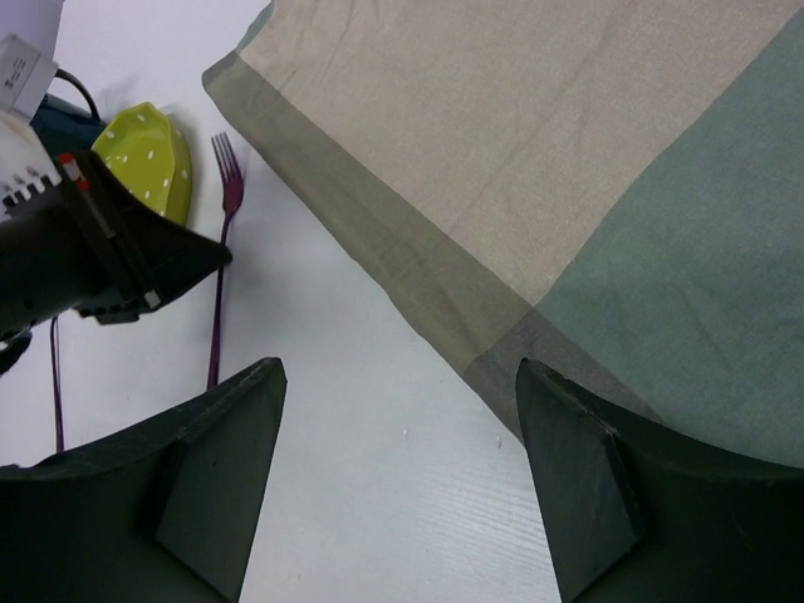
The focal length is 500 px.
Is the yellow-green dotted plate near (141, 145) more than 31 centimeters distant from the gripper fingertips along a straight line?
Yes.

Which horizontal way, in image terms, does the purple fork near (228, 162) need to be moved to align with the gripper?
right

